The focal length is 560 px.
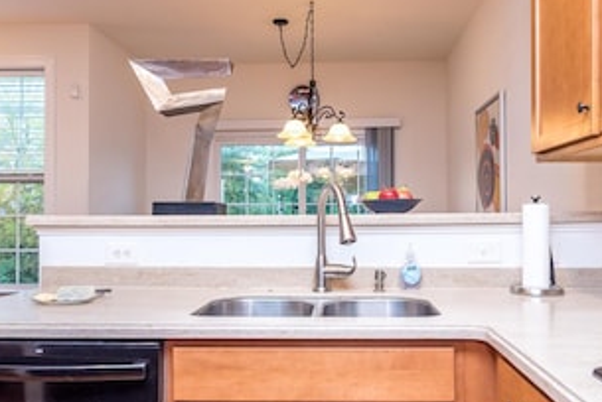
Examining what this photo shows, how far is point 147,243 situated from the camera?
2.08 metres

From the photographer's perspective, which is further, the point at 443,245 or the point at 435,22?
the point at 435,22

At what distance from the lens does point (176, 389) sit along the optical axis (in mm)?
1389

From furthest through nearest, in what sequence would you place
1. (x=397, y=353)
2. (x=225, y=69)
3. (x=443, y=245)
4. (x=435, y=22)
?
(x=435, y=22)
(x=225, y=69)
(x=443, y=245)
(x=397, y=353)

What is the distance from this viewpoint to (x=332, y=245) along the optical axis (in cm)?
201

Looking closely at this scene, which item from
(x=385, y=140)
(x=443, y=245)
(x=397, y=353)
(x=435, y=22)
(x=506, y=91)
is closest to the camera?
(x=397, y=353)

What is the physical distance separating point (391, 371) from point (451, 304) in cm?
38

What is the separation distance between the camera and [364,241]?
1994 millimetres

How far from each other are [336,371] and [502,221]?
903 mm

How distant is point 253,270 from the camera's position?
2.02 meters

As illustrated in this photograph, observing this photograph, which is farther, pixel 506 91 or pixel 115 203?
pixel 115 203

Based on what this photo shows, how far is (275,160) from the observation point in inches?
228

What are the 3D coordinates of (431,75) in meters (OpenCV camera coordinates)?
(1.32, -1.25, 5.57)

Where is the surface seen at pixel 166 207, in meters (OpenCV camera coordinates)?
(-0.52, 0.03, 2.26)

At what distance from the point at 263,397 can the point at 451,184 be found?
422 cm

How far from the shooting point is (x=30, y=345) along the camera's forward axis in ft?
4.55

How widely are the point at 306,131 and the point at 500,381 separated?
282 centimetres

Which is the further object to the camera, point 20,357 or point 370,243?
point 370,243

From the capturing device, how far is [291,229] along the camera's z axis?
2.02 metres

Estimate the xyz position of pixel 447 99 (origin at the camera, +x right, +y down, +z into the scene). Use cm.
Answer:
(145, -99, 546)

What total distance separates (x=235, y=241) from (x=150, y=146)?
4049 mm

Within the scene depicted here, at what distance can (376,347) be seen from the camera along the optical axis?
1.35m

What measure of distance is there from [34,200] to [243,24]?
2.26m
